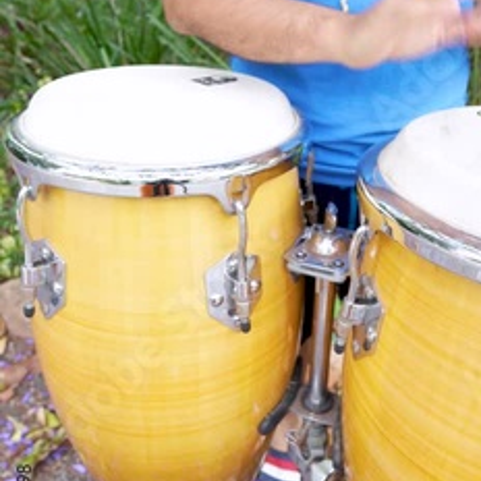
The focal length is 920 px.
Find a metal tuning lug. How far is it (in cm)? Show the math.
Position in the image: (235, 280)
Endpoints: (231, 328), (243, 197)
Size in the image = √((243 − 231)² + (328 − 197)²) = 132 px
True size ≈ 13.1 cm
Depth = focal length × true size / size in the image = 920 × 13.1 / 132 = 91.3 cm
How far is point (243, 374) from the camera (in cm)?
97.6
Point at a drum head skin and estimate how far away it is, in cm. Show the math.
Position in the image: (152, 129)
Endpoints: (7, 137), (299, 121)
Size in the image = √((299 − 7)² + (137 − 121)²) = 292 px
True size ≈ 28.9 cm
Depth = focal length × true size / size in the image = 920 × 28.9 / 292 = 91.1 cm
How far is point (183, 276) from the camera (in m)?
0.909
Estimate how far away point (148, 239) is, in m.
0.896
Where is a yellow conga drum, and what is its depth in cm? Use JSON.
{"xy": [164, 283], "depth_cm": 90.7}
